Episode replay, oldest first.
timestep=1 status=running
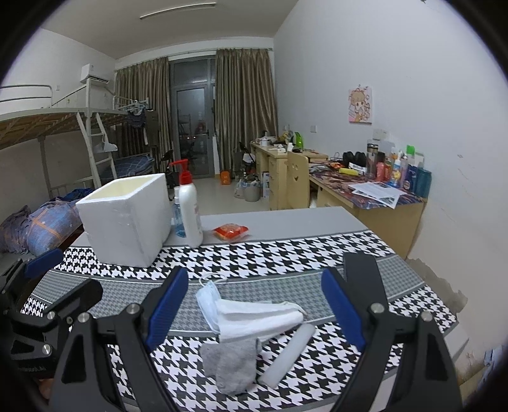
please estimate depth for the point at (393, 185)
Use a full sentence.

In camera coordinates, the point at (393, 185) has a depth of 0.890 m.

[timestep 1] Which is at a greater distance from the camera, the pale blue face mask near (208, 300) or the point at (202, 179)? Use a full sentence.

Out of the pale blue face mask near (208, 300) and the point at (202, 179), the one further from the camera is the point at (202, 179).

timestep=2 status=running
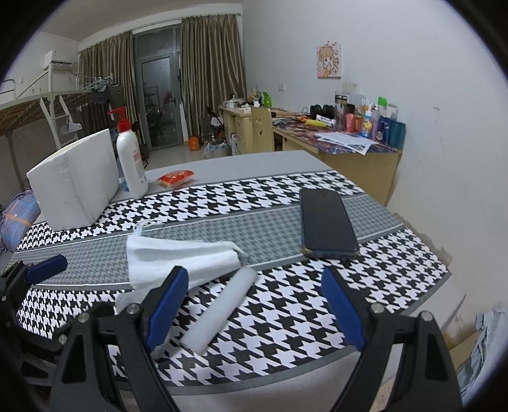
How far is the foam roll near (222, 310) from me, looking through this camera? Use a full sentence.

From the viewpoint of this photo, the foam roll near (222, 310) is 0.167 m away.

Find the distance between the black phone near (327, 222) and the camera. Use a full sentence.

The black phone near (327, 222) has a depth from the camera of 0.269 m.

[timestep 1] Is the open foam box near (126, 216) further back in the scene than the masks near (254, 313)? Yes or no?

Yes.

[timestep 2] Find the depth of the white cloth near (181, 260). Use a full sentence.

The camera sees the white cloth near (181, 260) at a depth of 0.182 m.

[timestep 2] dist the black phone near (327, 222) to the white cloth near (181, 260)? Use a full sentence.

From the black phone near (327, 222) to the white cloth near (181, 260) it is 0.202 m.

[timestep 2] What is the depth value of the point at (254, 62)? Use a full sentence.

Along the camera's viewing axis, the point at (254, 62) is 2.436 m out.

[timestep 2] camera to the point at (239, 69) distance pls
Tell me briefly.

The depth of the point at (239, 69) is 2.922 m.

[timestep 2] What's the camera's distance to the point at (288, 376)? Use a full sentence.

By my estimate, the point at (288, 376) is 0.120 m from the camera.

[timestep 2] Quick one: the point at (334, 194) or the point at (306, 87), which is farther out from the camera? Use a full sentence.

Between the point at (306, 87) and the point at (334, 194), the greater distance from the camera belongs to the point at (306, 87).

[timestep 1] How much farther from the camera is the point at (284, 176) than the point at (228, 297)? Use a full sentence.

The depth of the point at (284, 176) minus the depth of the point at (228, 297) comes out to 1.570 m.

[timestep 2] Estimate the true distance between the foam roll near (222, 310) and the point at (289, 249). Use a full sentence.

The real-world distance between the foam roll near (222, 310) and the point at (289, 249) is approximately 0.120 m.

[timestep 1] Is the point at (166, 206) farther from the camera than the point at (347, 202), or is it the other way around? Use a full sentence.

Seen from the camera, of the point at (166, 206) and the point at (347, 202) the further one is the point at (347, 202).

